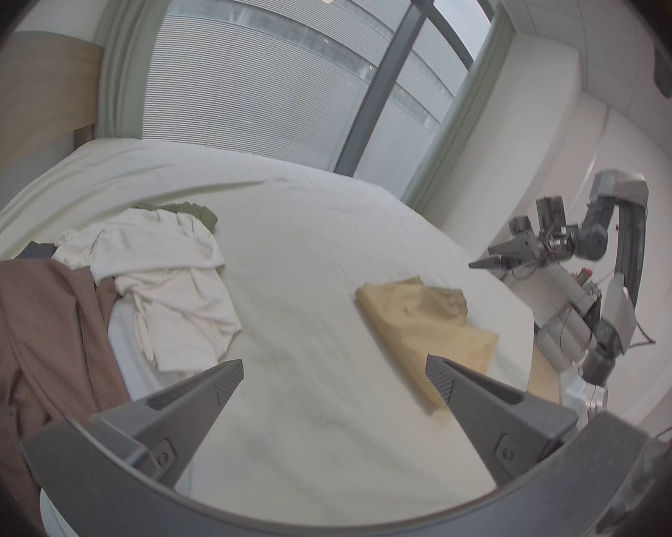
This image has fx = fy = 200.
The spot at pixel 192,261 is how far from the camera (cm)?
20.8 centimetres

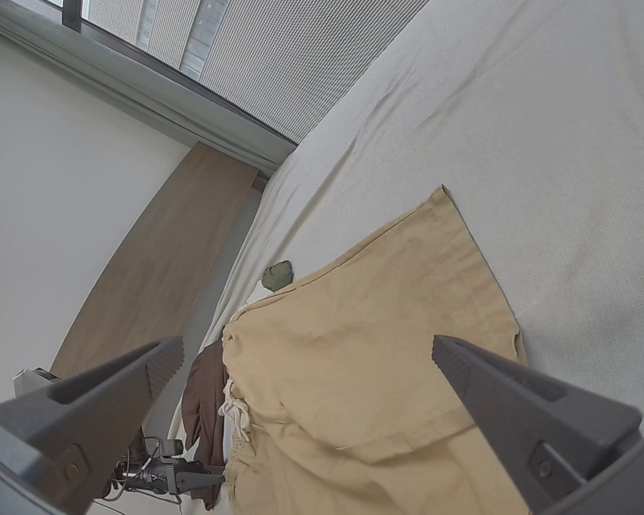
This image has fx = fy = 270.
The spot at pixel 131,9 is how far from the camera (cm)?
77.4 centimetres

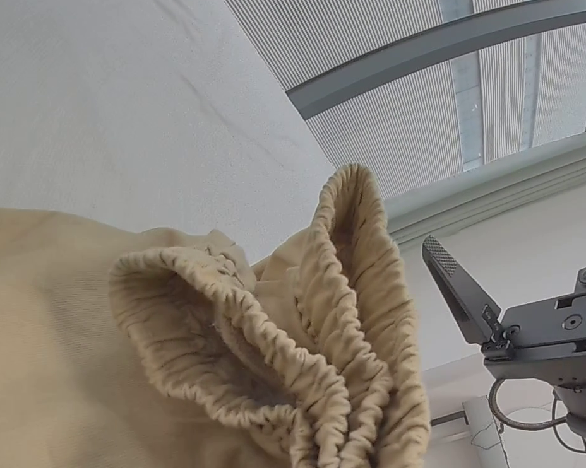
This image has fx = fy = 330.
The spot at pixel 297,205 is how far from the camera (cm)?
71.9 centimetres

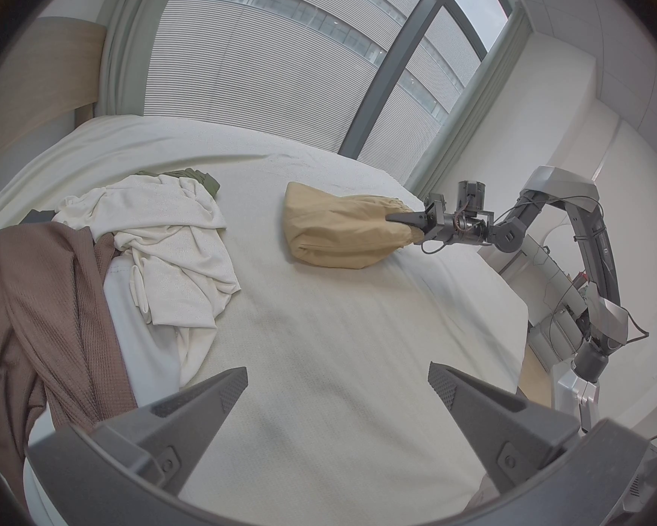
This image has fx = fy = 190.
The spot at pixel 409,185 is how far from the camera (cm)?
171.0 centimetres

